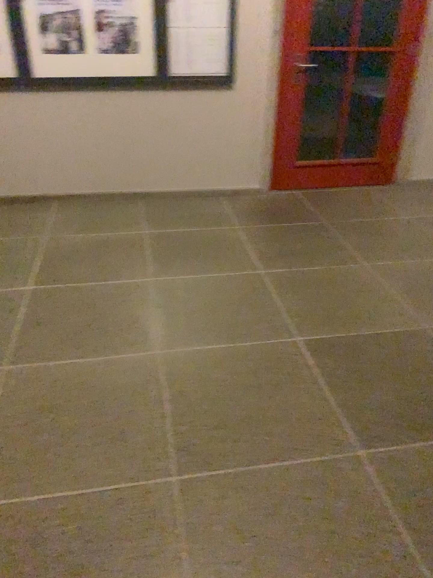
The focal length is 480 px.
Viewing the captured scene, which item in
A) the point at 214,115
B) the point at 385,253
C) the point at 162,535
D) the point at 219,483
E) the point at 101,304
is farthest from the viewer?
the point at 214,115

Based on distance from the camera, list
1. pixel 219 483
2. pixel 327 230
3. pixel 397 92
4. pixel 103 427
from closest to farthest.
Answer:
pixel 219 483 < pixel 103 427 < pixel 327 230 < pixel 397 92

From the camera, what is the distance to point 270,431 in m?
1.81

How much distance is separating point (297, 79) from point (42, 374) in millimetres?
2979

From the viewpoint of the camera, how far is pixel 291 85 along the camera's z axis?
3.78 m

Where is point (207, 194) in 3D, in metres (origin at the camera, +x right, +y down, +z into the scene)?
(-0.07, -0.74, 4.01)

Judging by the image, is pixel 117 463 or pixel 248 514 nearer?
pixel 248 514

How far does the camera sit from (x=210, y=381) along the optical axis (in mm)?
2053

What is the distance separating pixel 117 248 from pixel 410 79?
2.81 meters

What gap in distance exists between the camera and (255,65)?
3617 mm

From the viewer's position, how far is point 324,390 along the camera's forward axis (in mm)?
2012

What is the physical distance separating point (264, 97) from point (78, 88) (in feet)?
4.57

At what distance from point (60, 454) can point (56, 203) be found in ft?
8.30

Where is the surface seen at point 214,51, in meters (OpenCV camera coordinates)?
(-0.01, -1.69, 3.53)

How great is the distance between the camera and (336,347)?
2.27 metres

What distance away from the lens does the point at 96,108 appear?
11.8 ft

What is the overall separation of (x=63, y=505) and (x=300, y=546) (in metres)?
0.75

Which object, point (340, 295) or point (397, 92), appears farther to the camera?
point (397, 92)

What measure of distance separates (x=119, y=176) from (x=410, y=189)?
253 cm

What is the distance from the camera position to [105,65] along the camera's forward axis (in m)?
3.43

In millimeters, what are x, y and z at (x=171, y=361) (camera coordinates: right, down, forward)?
(-199, 354, 2164)

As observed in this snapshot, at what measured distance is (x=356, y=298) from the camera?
2.66 meters

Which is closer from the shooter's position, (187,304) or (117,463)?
(117,463)
